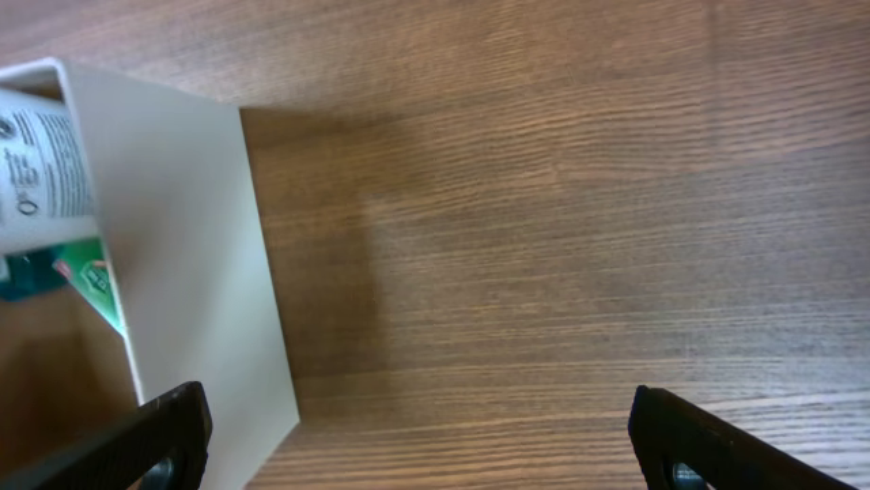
Align with the white tube: left or right?

left

In this wrist-cam shot, should you move up or down to point straight at the white tube?

up

How far does the hand need to go straight ahead to be even with the white tube in centimetres?

6.8 centimeters

